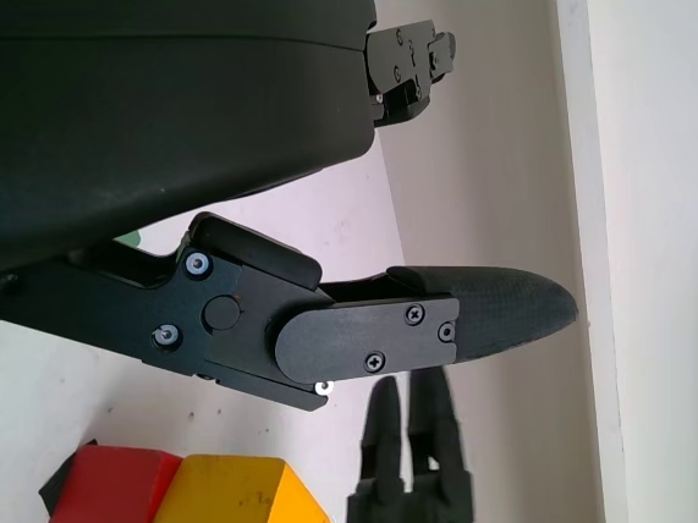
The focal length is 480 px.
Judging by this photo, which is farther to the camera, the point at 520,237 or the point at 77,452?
the point at 520,237

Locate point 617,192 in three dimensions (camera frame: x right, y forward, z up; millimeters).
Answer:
(286, 516, 74)

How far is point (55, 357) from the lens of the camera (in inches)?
7.22

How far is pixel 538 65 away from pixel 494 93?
0.050 metres

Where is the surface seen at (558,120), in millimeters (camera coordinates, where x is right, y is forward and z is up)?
(221, 512, 150)

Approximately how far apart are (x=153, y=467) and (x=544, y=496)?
2.305 feet

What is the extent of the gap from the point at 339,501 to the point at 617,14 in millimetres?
502

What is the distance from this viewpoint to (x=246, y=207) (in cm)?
33.0

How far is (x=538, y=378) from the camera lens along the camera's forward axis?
63.7 centimetres

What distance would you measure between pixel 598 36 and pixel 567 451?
1.726 ft

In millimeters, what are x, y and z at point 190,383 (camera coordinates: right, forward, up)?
(-85, 253, -65)

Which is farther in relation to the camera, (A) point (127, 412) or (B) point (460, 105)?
(B) point (460, 105)

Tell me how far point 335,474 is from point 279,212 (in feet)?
0.707

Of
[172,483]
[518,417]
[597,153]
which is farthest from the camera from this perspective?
[518,417]

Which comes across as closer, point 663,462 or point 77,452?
point 77,452

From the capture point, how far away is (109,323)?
7.2 cm

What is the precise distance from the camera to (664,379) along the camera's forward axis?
0.592 meters

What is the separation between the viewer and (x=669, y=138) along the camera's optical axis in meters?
0.486

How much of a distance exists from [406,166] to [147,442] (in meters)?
0.457

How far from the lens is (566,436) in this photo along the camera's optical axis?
0.662 metres

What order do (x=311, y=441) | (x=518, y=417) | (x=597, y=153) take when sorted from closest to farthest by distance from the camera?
(x=311, y=441) → (x=597, y=153) → (x=518, y=417)

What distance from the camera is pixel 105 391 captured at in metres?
0.203

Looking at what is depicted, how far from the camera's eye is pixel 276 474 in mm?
162
